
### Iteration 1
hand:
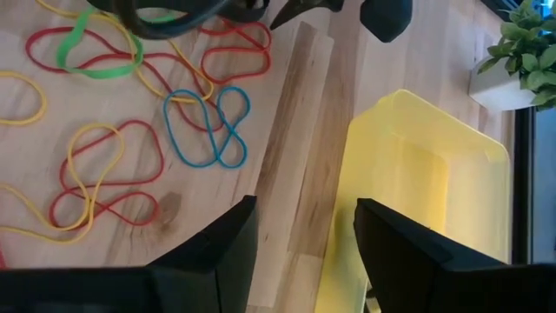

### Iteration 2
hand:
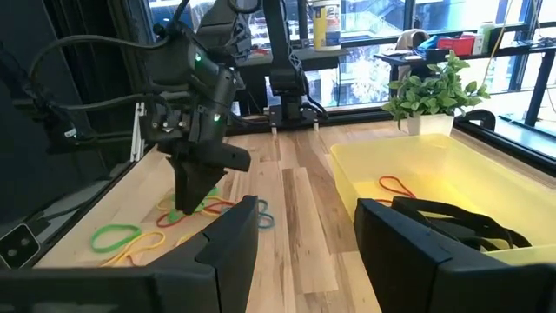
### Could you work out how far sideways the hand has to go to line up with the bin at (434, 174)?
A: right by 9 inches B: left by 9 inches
A: right by 9 inches

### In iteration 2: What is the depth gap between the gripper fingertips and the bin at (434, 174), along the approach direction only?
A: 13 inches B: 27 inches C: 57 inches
A: 13 inches

